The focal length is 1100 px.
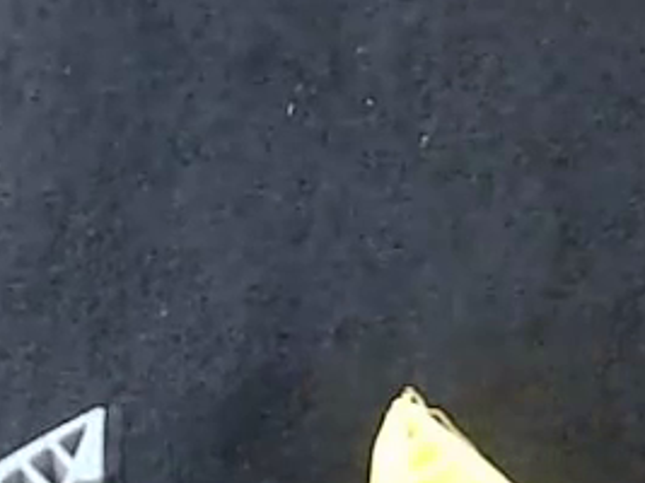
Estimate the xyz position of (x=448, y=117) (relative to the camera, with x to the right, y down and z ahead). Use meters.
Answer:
(0.016, -0.016, 0.145)

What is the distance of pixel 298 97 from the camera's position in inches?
5.79

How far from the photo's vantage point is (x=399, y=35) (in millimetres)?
147

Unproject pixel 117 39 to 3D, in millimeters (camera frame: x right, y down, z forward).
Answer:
(-28, -28, 151)

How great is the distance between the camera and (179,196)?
147 mm

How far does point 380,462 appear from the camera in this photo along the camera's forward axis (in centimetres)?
12.4

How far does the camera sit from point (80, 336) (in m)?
0.14

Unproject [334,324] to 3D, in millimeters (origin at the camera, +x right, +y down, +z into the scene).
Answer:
(2, 11, 142)

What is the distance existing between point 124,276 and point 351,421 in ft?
0.12

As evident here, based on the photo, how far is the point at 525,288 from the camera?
14.1 cm

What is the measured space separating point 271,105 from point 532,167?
3.4cm

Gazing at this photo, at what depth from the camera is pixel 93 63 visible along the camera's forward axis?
0.15 meters

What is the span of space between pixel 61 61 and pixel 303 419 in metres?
0.06

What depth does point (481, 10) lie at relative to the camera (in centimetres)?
14.7

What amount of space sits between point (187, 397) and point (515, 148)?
0.05m

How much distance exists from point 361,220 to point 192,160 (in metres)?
0.02

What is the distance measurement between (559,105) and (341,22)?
0.03m

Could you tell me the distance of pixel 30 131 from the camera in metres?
0.15
